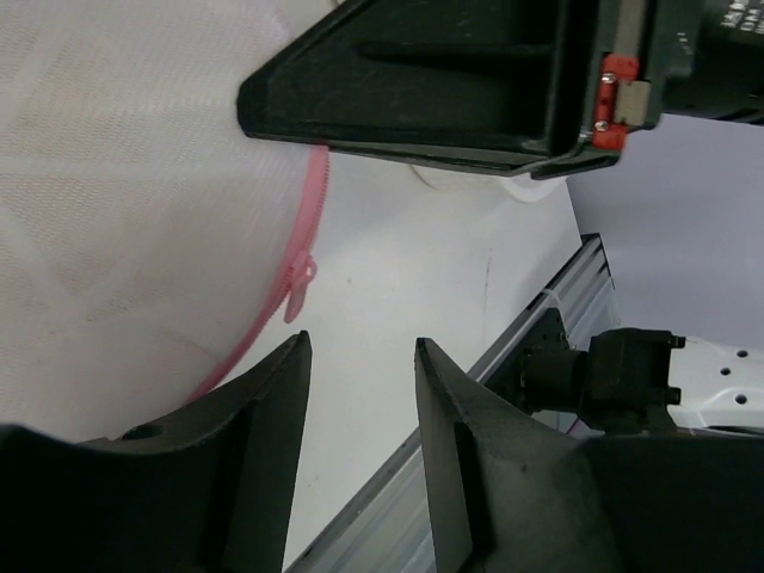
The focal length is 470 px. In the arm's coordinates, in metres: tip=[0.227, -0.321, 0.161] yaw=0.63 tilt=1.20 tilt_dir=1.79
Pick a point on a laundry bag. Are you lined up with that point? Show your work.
Laundry bag: at (158, 227)
Going straight down, the gripper lands at: (176, 347)
Offset right in the picture ≈ -0.063 m
Offset up in the picture ≈ 0.027 m
Picture right, in the arm's axes = (cos(yaw), sin(yaw)) = (cos(0.63), sin(0.63)) = (0.808, 0.589)
Picture up, in the arm's axes = (-sin(yaw), cos(yaw)) = (-0.589, 0.808)
Move = offset right × picture right + offset up × picture up = -0.063 × (0.808, 0.589) + 0.027 × (-0.589, 0.808) = (-0.067, -0.015) m
Target = tip + move = (0.227, -0.321) + (-0.067, -0.015) = (0.160, -0.336) m
Length of the move = √((-0.067)² + (-0.015)²) = 0.069 m
Lined up (within 0.02 m)? 0.069 ≥ 0.02, so no
